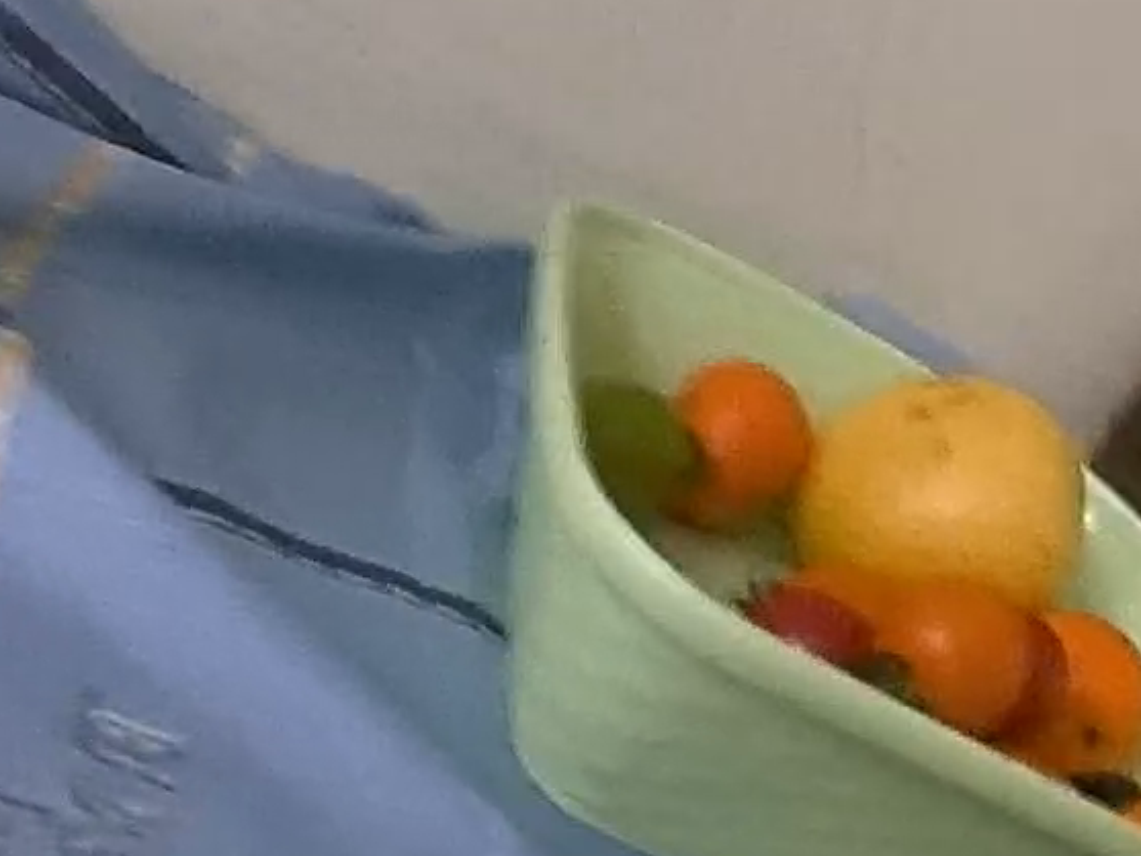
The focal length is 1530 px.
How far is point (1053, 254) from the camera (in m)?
0.398
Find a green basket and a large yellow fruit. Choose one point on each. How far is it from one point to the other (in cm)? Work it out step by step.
Green basket: pixel (672, 728), depth ≈ 22.7 cm
Large yellow fruit: pixel (935, 478), depth ≈ 31.6 cm
Gap across the image ≈ 8.0 cm
Depth gap = 31.6 - 22.7 = 8.9 cm
Distance = sqrt(gap across the image^2 + depth gap^2) = sqrt(8.0^2 + 8.9^2) = 12.0 cm
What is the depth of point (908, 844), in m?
0.233
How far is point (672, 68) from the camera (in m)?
0.347
